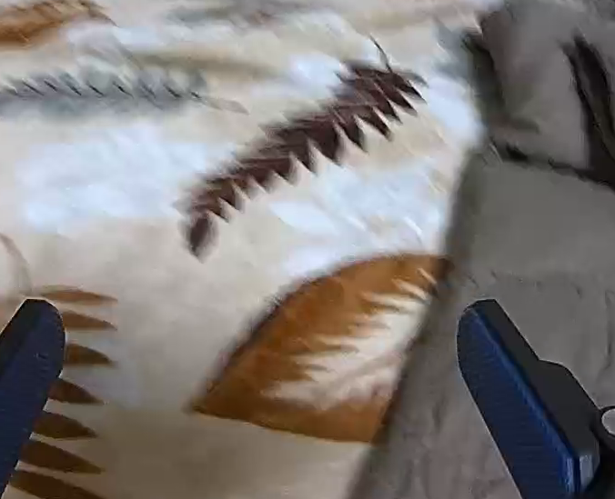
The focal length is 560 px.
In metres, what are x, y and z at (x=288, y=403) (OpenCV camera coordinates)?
(-0.007, 0.069, 0.246)

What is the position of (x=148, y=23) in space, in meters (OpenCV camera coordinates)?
(-0.130, -0.183, 0.419)

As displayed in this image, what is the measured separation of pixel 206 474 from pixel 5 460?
0.154 metres

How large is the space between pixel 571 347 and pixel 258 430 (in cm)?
14.8

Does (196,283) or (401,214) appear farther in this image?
(401,214)

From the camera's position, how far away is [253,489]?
0.721 feet

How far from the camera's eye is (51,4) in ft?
1.389

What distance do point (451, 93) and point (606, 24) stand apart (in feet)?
0.421

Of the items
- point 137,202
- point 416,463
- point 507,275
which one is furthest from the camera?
point 137,202

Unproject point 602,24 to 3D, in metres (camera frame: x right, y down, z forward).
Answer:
(0.210, -0.146, 0.329)

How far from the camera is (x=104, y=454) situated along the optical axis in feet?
0.721

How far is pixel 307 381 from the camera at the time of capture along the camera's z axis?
0.254 metres

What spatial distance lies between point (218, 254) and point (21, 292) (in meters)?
0.106

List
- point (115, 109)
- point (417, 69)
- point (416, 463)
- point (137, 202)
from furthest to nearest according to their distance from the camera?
1. point (417, 69)
2. point (115, 109)
3. point (137, 202)
4. point (416, 463)

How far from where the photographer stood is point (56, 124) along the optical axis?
0.341 meters

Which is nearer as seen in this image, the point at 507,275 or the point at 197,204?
the point at 507,275

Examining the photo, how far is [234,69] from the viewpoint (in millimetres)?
376

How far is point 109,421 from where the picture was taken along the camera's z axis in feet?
0.749

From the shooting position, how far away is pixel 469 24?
0.466 meters

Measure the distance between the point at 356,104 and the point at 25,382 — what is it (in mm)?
320

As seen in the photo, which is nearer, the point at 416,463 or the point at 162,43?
the point at 416,463

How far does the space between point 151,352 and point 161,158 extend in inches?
5.17

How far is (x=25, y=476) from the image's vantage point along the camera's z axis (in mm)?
208
